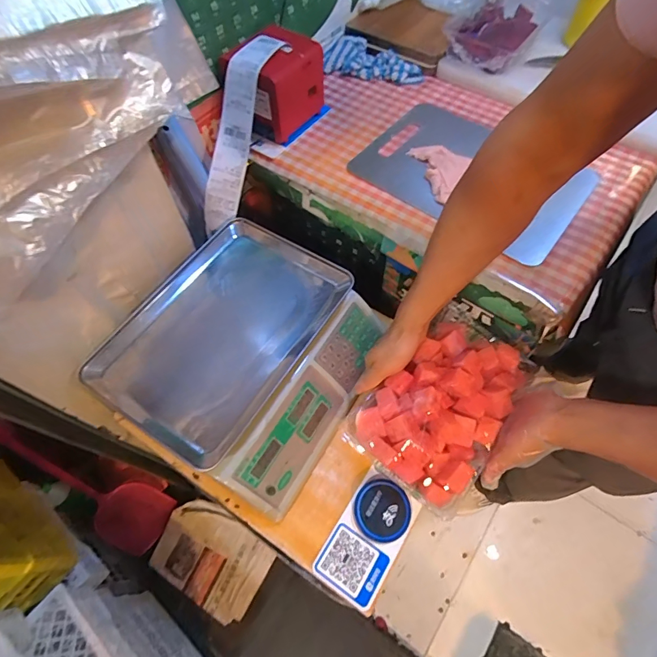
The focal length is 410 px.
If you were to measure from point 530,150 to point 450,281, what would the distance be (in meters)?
0.161

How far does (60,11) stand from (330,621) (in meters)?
1.205

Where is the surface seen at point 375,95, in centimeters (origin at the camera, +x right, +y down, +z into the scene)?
(9.0, -44.1, 76.4)

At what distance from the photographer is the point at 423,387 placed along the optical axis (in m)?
0.544

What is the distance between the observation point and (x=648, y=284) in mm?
555

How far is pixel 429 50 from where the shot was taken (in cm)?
77.0

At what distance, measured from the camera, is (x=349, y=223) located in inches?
26.28

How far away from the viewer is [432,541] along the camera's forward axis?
3.648 feet

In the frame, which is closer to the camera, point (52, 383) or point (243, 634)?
point (52, 383)

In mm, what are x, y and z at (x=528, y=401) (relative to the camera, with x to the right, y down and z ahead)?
(264, 96, 530)

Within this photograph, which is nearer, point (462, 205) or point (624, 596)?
point (462, 205)

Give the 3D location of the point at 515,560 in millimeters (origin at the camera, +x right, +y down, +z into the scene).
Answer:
(510, 628, 1097)

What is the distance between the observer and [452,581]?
1076 millimetres

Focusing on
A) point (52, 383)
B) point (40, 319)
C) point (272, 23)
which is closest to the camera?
point (40, 319)

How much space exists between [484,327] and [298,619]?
86.4cm

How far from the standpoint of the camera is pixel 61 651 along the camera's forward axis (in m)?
0.672

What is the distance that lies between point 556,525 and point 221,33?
138.1cm

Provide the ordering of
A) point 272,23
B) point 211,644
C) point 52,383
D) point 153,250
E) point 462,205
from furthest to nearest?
point 211,644
point 272,23
point 153,250
point 52,383
point 462,205

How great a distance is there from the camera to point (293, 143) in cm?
69.2

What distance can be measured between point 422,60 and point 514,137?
0.548 metres

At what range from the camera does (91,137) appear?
14.20 inches

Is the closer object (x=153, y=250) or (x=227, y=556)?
(x=153, y=250)

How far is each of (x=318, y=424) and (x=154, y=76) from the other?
0.447 metres
